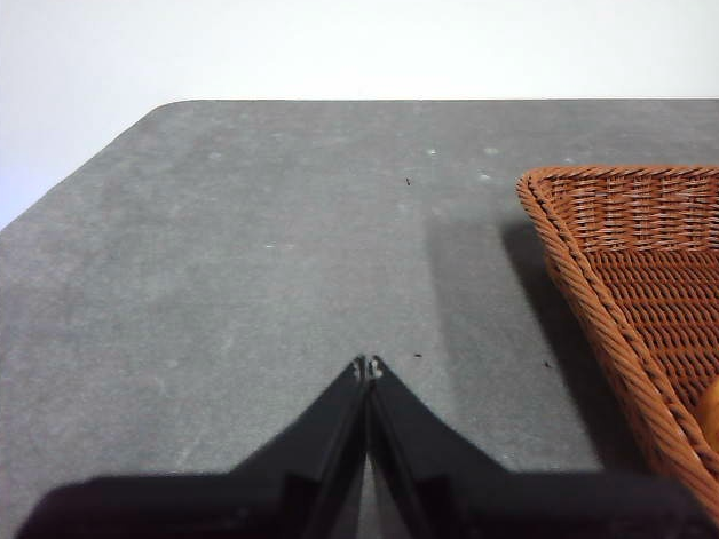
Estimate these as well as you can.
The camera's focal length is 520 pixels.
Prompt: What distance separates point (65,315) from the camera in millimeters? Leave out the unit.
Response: 337

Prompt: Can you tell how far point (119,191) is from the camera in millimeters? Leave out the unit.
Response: 489

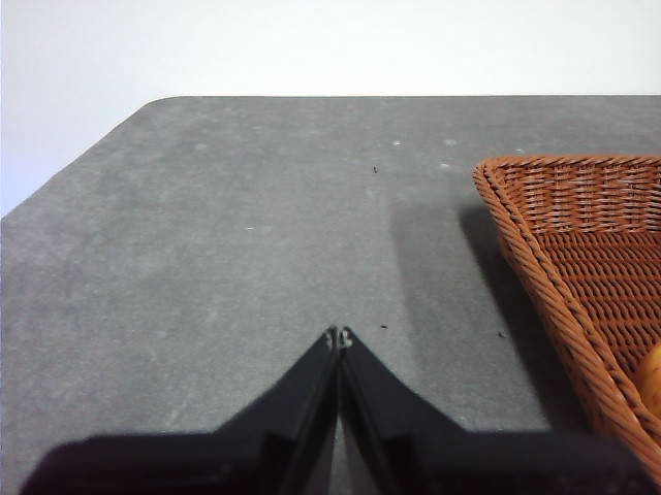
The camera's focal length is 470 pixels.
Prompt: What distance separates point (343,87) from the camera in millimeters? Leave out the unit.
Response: 723

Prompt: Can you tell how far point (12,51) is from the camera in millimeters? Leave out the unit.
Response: 685

